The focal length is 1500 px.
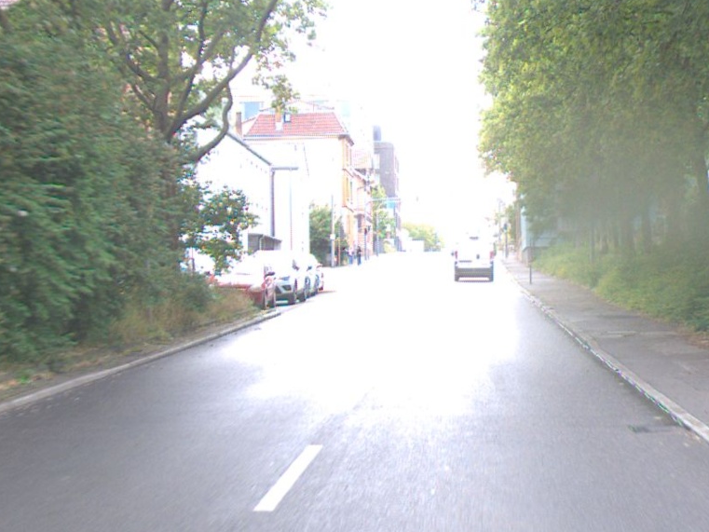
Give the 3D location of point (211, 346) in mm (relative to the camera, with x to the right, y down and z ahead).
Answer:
(-2378, 1274, 25655)

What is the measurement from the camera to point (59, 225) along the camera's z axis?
55.1ft

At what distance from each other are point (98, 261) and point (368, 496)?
9949 millimetres

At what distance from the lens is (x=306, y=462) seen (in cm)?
1135

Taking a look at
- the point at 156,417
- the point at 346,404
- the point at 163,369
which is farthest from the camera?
the point at 163,369

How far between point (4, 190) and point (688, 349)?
430 inches

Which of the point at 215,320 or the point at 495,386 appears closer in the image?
the point at 495,386

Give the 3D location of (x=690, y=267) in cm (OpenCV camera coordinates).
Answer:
(788, 4, 3469)

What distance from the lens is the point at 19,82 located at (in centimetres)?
1759

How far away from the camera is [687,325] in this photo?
28.2m

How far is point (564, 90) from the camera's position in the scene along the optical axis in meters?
35.6

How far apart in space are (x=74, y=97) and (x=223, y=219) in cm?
1828

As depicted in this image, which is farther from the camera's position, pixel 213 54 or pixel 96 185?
pixel 213 54

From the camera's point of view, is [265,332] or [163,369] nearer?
[163,369]

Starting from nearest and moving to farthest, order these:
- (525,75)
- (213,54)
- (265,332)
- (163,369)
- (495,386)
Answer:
(495,386) → (163,369) → (265,332) → (213,54) → (525,75)

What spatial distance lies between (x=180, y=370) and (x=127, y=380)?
122 cm

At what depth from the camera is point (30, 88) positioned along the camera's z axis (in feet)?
57.0

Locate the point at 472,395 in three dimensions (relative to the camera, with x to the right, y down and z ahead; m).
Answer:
(1.30, 1.35, 16.42)

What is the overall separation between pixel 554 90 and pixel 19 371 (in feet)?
67.9

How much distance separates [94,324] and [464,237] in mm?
55823

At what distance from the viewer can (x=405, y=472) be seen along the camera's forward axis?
10778mm

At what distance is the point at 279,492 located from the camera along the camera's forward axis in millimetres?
9936

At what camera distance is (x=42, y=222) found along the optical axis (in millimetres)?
17013
